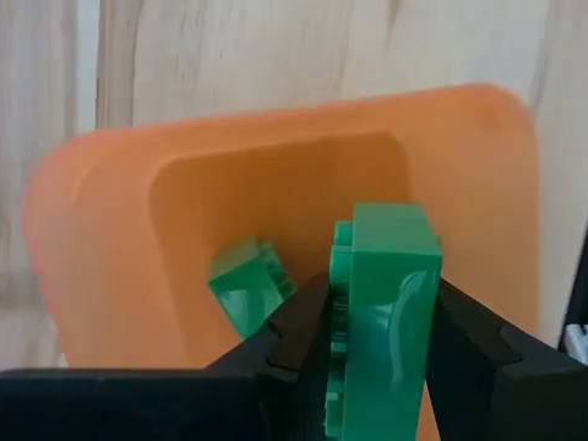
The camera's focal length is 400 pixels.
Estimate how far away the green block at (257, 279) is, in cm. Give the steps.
True span ≈ 2.2 cm
Edges: (220, 303), (281, 266)
Apparent span = √((281 − 220)² + (303 − 266)²) = 71 px
Distance = focal length × true span / apparent span = 400 × 2.2 / 71 = 12.4 cm
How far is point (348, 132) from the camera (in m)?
0.16
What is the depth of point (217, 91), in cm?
14.7
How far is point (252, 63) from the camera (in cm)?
14.9
